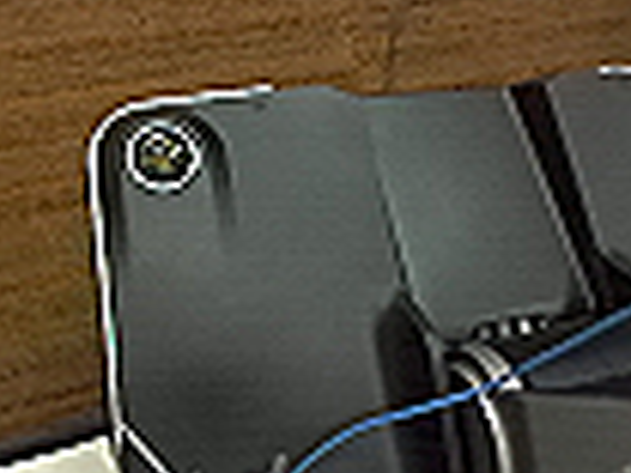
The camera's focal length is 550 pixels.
(1) Compute the depth of the point at column 300, row 245 in camera coordinates. In millimetres, please. Just the number.
Solution: 444
(2) Compute the depth of the point at column 421, row 257 in camera coordinates. In millimetres, please. Just the number.
Solution: 485
(3) Compute the depth of the point at column 51, row 27 in camera coordinates. In millimetres, please. Just the number.
Solution: 578
(4) Compute the depth of the point at column 203, row 360 in camera coordinates. In millimetres, please. Just the number.
Solution: 410
(5) Compute the depth of the point at column 294, row 288 in camera coordinates. In millimetres, please. Just the number.
Solution: 433
(6) Compute the depth of the point at column 609, row 112 in camera coordinates. In millimetres, please. Just the number.
Solution: 537
(7) Measure how far the point at column 294, row 288 and the point at column 203, row 360 are from each other. In millimetres, please. Just the number.
Solution: 86
(8) How far does the camera sit from the point at column 367, row 221? In millimetres, please. Just the number.
Solution: 456
